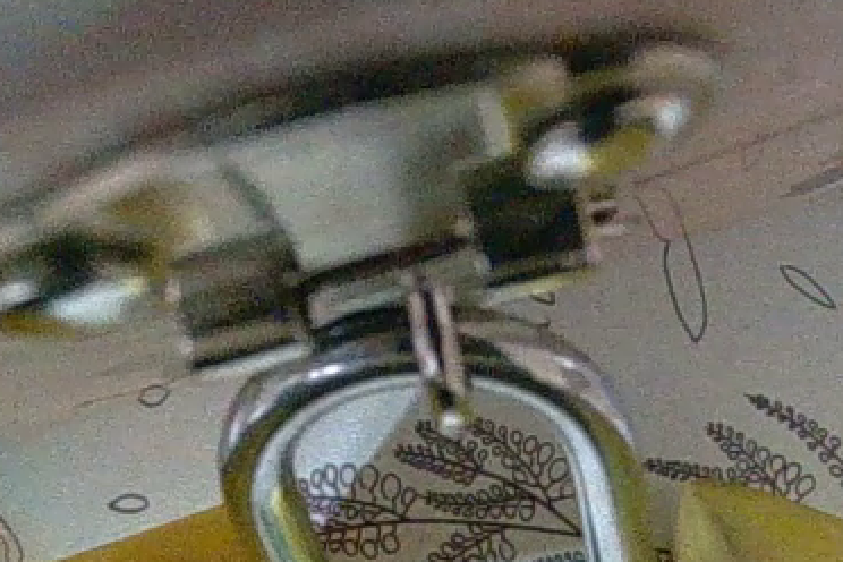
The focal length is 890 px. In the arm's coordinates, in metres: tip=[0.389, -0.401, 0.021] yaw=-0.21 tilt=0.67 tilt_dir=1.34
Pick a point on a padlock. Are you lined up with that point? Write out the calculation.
Padlock: at (275, 501)
Where the gripper would land if lowered vertically: (497, 527)
Gap right in the image ≈ -0.019 m
Gap up in the image ≈ 0.005 m
Image right, in the arm's axes = (cos(yaw), sin(yaw)) = (cos(-0.21), sin(-0.21)) = (0.978, -0.208)
Image up, in the arm's axes = (-sin(yaw), cos(yaw)) = (0.208, 0.978)
Move = gap right × image right + gap up × image up = -0.019 × (0.978, -0.208) + 0.005 × (0.208, 0.978) = (-0.018, 0.009) m
Goal = tip + move = (0.389, -0.401) + (-0.018, 0.009) = (0.371, -0.392) m
Distance to move = √((-0.018)² + 0.009²) = 0.02012 m
Lined up (within 0.02 m)? 0.02012 ≥ 0.02, so no
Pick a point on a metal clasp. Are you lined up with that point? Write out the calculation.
Metal clasp: at (350, 173)
Where the gripper would land if lowered vertically: (497, 527)
Gap right in the image ≈ -0.010 m
Gap up in the image ≈ 0.028 m
Image right, in the arm's axes = (cos(yaw), sin(yaw)) = (cos(-0.21), sin(-0.21)) = (0.978, -0.208)
Image up, in the arm's axes = (-sin(yaw), cos(yaw)) = (0.208, 0.978)
Move = gap right × image right + gap up × image up = -0.010 × (0.978, -0.208) + 0.028 × (0.208, 0.978) = (-0.004, 0.029) m
Goal = tip + move = (0.389, -0.401) + (-0.004, 0.029) = (0.385, -0.372) m
Distance to move = √((-0.004)² + 0.029²) = 0.029 m
Lined up (within 0.02 m)? 0.029 ≥ 0.02, so no
